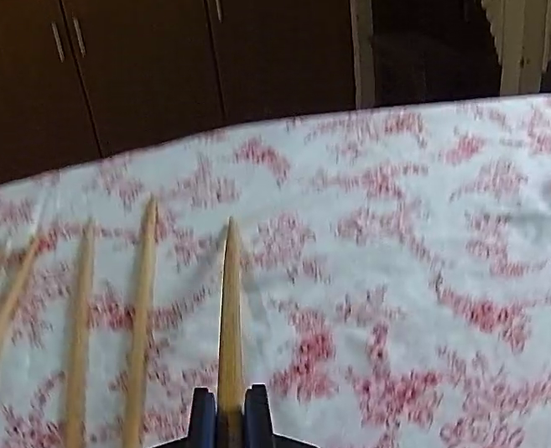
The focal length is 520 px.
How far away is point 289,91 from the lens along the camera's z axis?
148.1 cm

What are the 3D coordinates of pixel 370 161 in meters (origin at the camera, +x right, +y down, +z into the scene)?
(0.069, -0.046, 0.370)

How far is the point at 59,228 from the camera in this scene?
12.95 inches

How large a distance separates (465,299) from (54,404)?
0.206 metres

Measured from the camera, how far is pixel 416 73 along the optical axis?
1.076m

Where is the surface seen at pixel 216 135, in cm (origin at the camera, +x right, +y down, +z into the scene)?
(-4.7, -7.2, 41.5)

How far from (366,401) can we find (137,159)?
26.9cm

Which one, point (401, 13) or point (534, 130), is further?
point (401, 13)

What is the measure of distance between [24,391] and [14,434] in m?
0.026

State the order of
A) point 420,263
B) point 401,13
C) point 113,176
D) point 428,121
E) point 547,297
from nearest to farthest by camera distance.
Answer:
1. point 547,297
2. point 420,263
3. point 113,176
4. point 428,121
5. point 401,13

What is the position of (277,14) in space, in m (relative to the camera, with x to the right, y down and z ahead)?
(0.013, -0.573, 1.338)

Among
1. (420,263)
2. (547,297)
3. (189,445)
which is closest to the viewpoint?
(189,445)

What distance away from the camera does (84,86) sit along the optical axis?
130.0 cm

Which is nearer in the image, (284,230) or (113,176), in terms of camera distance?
(284,230)

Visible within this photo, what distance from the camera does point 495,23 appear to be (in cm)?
72.9

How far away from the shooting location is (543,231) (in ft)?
0.959

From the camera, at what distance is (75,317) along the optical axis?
0.253 meters

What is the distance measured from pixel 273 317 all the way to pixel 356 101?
133.0cm

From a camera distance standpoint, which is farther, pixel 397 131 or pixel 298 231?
pixel 397 131

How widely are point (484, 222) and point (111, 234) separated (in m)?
0.234

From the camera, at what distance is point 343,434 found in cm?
19.2

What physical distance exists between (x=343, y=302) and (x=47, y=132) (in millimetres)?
1308

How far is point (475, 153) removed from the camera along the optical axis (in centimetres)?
37.7
